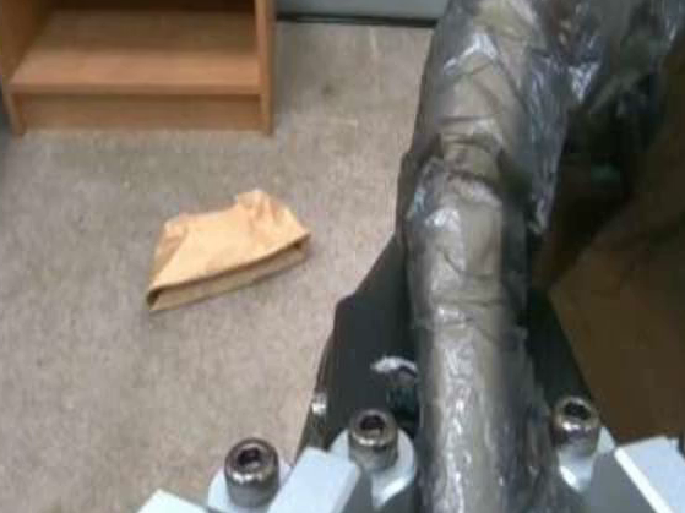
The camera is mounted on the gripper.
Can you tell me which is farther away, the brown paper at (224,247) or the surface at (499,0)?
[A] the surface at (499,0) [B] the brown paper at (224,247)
B
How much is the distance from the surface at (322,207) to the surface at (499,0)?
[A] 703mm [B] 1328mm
A
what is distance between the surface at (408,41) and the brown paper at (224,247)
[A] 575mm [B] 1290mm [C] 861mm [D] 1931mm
A
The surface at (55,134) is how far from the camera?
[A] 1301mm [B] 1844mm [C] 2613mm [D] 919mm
D
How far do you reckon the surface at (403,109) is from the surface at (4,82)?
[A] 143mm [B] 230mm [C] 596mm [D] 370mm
C
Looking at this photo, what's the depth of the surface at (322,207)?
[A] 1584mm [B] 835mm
B
